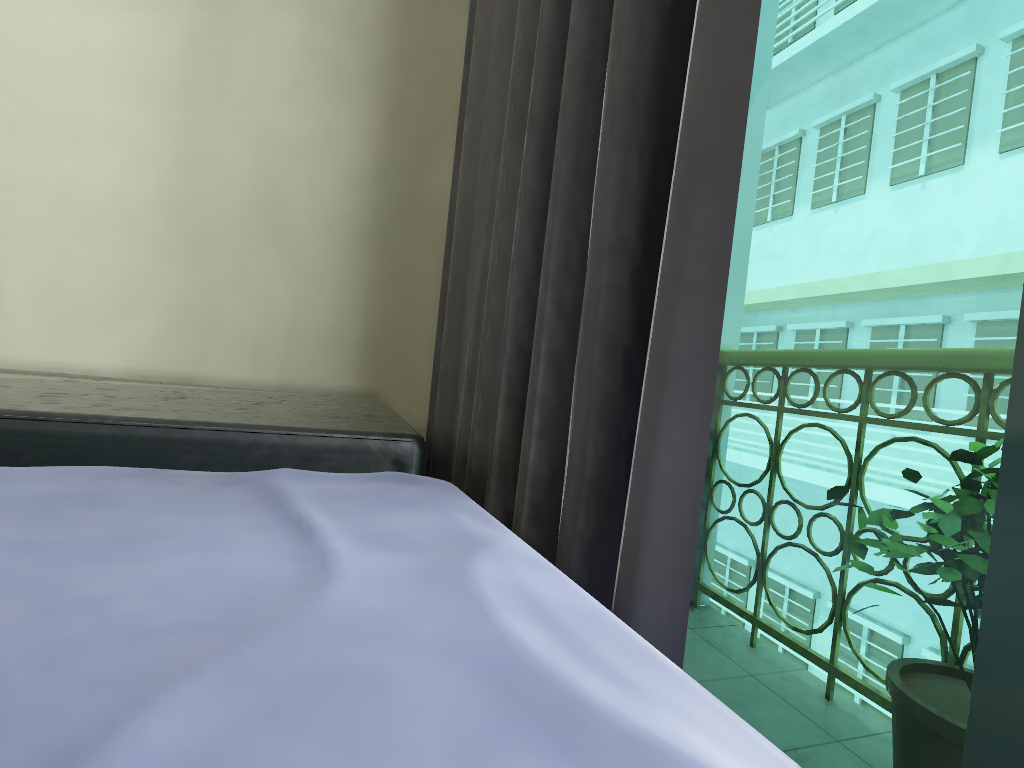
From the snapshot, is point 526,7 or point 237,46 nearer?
point 526,7

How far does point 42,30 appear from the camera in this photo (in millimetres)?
1256

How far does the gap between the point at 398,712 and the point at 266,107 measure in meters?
1.626

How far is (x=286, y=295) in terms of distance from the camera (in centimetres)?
146.6

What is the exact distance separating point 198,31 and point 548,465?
4.889ft

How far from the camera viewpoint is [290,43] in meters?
1.434

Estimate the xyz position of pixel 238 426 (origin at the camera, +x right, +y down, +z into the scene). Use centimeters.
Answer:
(-40.0, 6.2, 76.4)

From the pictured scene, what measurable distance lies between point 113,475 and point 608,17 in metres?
0.823

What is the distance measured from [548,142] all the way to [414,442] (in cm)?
53.8

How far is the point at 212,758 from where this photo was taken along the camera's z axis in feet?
0.586

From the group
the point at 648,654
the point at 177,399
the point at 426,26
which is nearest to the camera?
the point at 648,654

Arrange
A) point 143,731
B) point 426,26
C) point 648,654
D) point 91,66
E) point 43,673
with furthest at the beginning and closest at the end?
point 426,26 → point 91,66 → point 648,654 → point 43,673 → point 143,731

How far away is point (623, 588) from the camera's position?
19.45 inches

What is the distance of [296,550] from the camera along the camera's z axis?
36.9 centimetres

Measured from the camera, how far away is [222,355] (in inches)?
55.96

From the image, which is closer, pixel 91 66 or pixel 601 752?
pixel 601 752

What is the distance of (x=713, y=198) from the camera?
0.442 metres

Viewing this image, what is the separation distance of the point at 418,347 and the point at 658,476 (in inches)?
47.93

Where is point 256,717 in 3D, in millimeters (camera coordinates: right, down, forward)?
(-98, 128, 201)

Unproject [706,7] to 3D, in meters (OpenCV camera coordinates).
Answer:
(0.174, -0.337, 0.468)

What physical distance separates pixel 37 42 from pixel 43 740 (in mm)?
1734

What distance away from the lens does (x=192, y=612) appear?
0.268m

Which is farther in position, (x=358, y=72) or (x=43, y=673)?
(x=358, y=72)
